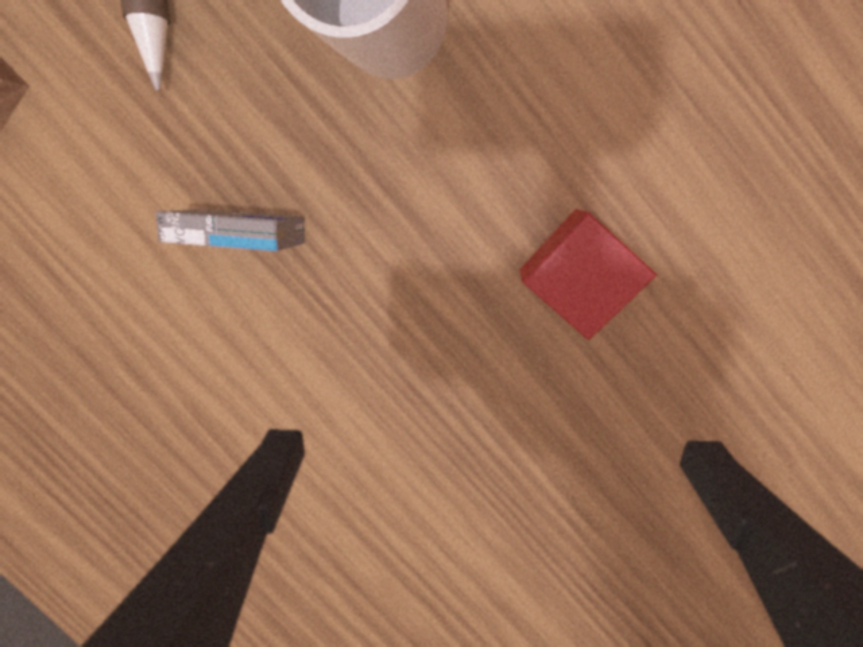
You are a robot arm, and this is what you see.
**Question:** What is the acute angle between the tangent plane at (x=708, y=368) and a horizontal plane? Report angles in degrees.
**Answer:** 0 deg

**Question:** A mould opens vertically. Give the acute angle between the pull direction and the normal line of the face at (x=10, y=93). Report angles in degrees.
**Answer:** 90 deg

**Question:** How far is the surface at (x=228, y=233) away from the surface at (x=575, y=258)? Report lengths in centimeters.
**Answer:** 14.2 cm

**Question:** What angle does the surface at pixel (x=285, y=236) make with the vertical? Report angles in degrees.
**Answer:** 0 deg

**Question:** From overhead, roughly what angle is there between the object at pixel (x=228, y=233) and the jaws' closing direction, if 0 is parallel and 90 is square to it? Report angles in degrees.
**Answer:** 3 deg

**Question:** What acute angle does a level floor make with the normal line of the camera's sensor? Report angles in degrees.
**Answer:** 73 deg

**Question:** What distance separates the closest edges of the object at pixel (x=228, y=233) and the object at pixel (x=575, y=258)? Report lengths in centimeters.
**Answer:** 10.2 cm

